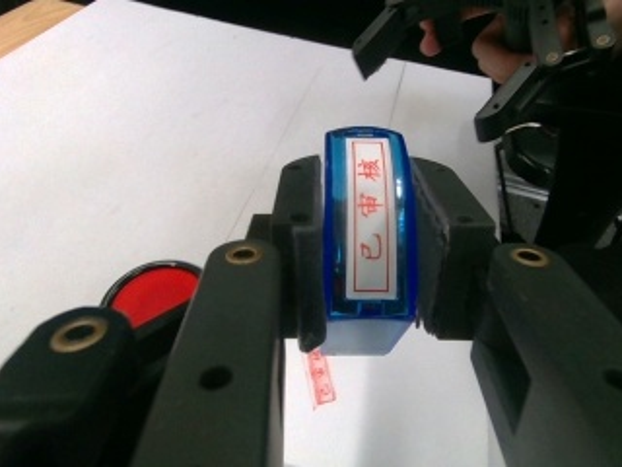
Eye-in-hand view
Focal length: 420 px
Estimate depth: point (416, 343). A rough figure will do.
26cm.
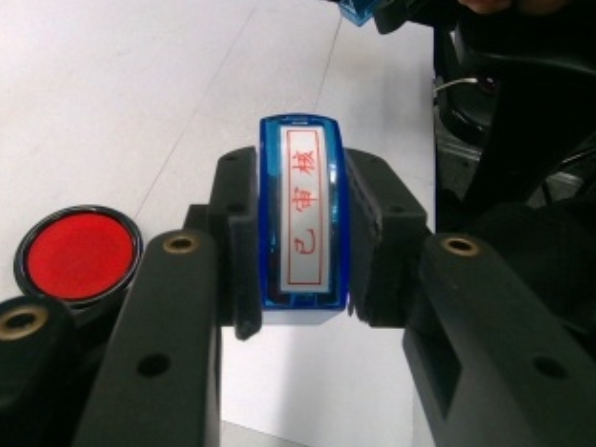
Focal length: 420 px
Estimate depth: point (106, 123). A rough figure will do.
30cm.
